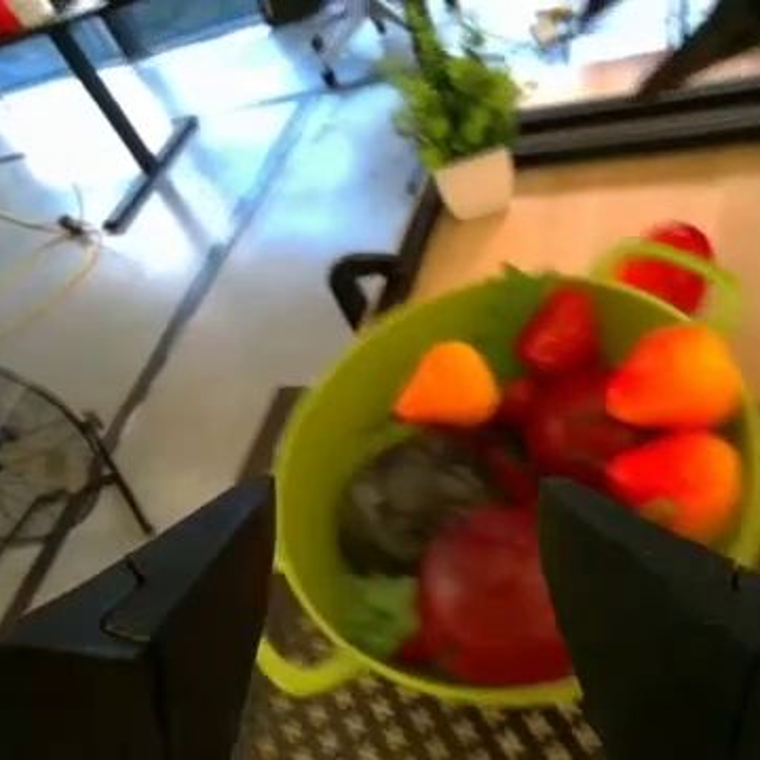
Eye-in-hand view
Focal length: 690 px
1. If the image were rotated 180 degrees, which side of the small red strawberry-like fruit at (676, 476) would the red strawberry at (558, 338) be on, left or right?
right
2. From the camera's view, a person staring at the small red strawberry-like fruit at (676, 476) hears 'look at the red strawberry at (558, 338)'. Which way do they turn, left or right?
left
